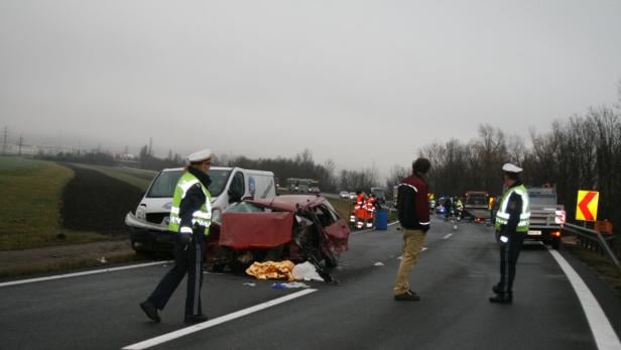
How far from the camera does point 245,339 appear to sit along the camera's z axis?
645cm

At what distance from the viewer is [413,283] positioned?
36.3ft

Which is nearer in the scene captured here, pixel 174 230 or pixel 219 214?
pixel 174 230

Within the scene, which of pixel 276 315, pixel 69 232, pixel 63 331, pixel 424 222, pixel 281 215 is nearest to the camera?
pixel 63 331

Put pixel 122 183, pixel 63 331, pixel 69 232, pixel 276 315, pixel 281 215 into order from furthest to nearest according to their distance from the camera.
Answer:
pixel 122 183, pixel 69 232, pixel 281 215, pixel 276 315, pixel 63 331

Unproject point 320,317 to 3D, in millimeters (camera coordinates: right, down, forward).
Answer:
(116, 1724, 7758)

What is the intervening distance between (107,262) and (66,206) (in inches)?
680

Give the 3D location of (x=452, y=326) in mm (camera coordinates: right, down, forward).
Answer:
(1644, 1755, 7426)

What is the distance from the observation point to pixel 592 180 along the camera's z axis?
54.2 metres

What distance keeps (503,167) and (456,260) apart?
611 cm

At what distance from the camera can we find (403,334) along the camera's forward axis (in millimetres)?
6918

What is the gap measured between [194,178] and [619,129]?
49.9 m

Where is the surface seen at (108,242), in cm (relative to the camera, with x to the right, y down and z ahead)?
(-531, 177, 1681)

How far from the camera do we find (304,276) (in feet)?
36.1

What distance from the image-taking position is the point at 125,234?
1955 cm

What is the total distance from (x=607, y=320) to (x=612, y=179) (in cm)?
4404

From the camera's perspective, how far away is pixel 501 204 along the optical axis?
31.5 ft

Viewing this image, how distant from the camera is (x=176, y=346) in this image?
6.04 m

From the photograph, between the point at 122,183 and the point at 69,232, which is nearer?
the point at 69,232

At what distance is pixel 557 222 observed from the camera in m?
20.4

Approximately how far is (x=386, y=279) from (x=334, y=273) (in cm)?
120

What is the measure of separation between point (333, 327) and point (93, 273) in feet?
18.9

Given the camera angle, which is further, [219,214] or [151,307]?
[219,214]
